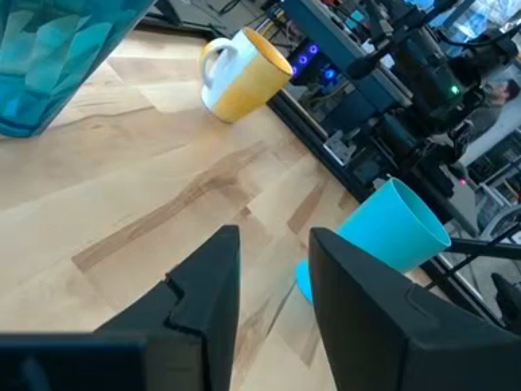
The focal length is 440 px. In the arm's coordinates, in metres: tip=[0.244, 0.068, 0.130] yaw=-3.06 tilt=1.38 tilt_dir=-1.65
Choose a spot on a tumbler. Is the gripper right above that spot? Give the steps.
Tumbler: pixel (58, 22)
Where the gripper would land: below the picture
Error right in the picture ≈ -0.094 m
Error up in the picture ≈ 0.186 m
Picture right, in the arm's axes = (cos(yaw), sin(yaw)) = (cos(-3.06), sin(-3.06)) = (-0.997, -0.082)
Picture up, in the arm's axes = (-sin(yaw), cos(yaw)) = (0.082, -0.997)
Move = error right × picture right + error up × picture up = -0.094 × (-0.997, -0.082) + 0.186 × (0.082, -0.997) = (0.109, -0.178) m
New position = tip + move = (0.244, 0.068) + (0.109, -0.178) = (0.353, -0.110) m
Length of the move = √(0.109² + (-0.178)²) = 0.209 m
Lined up (within 0.02 m)? 0.209 ≥ 0.02, so no
